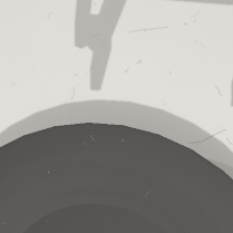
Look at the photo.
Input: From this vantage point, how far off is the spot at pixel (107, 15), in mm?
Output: That's 248 mm.
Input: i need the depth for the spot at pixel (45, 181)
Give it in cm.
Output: The camera is 23.6 cm from the spot at pixel (45, 181).
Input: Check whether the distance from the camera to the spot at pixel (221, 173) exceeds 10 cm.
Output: yep
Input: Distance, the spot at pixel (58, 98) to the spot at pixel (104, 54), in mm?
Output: That's roughly 47 mm.
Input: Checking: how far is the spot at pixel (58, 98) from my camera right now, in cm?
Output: Depth: 25.0 cm.
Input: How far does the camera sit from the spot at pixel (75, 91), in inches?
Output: 9.8 in from the camera.
